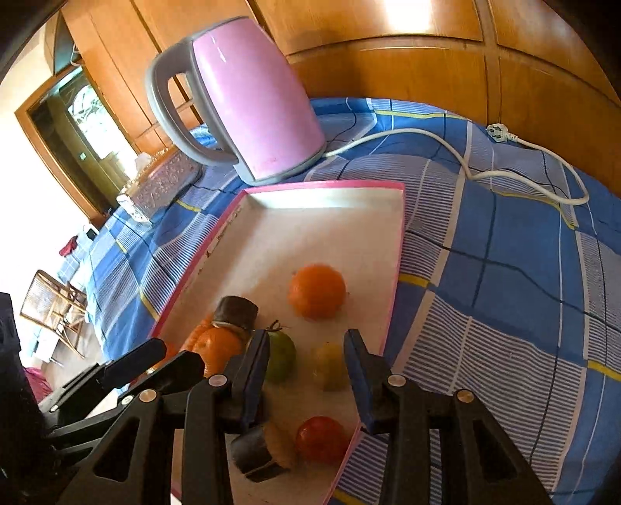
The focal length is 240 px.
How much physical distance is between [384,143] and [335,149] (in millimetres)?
70

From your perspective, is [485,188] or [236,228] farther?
[236,228]

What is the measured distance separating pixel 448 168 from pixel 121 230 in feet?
2.297

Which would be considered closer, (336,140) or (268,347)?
(268,347)

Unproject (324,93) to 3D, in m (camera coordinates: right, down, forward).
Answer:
(0.037, -0.336, 0.360)

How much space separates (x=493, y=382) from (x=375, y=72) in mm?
433

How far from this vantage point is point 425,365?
0.432 feet

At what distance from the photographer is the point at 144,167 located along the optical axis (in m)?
0.372

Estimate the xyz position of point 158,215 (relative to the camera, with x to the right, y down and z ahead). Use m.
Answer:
(-0.287, -0.108, 0.396)

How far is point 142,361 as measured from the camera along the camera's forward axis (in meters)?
0.125

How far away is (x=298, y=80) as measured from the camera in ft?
0.781

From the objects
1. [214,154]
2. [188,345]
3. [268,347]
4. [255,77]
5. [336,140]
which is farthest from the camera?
[336,140]

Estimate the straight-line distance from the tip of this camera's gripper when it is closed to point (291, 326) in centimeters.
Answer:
4.8

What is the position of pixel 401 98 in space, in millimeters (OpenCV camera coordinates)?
(158, -285, 296)

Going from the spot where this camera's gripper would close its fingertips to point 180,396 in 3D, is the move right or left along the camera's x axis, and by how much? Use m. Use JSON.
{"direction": "left", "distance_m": 0.046}

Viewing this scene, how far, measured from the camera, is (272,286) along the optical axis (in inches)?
8.03

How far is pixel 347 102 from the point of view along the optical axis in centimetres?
33.1

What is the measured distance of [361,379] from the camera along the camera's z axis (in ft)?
0.274

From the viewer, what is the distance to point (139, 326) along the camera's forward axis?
22.8 centimetres

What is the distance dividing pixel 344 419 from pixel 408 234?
0.155 meters

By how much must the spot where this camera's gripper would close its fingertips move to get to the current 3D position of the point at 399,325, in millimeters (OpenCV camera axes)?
(64, 1, 24)

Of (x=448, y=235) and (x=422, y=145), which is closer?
(x=448, y=235)

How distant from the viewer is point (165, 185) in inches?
15.34

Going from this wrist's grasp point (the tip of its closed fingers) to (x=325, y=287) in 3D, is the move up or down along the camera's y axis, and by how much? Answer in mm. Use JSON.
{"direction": "up", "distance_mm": 26}

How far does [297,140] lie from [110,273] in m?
0.422

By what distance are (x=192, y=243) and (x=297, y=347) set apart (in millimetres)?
216

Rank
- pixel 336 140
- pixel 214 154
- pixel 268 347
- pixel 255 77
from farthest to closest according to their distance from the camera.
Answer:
pixel 336 140 → pixel 214 154 → pixel 255 77 → pixel 268 347
